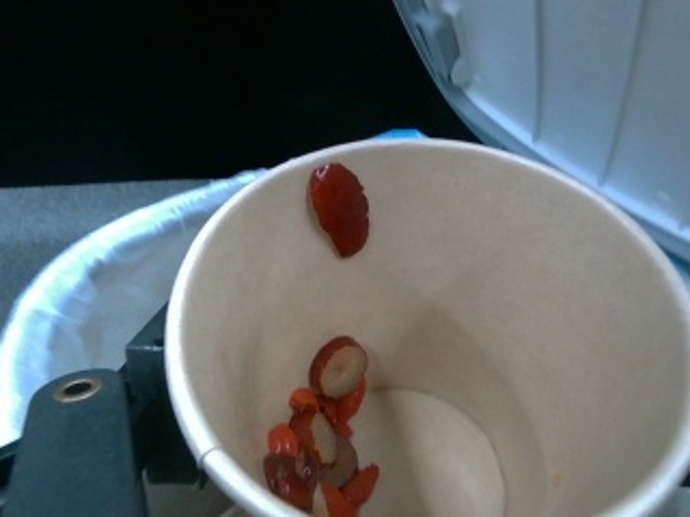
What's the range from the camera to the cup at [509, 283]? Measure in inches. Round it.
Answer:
4 in
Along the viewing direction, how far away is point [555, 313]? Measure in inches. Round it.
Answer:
4 in
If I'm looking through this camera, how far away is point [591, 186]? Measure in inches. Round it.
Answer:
7 in
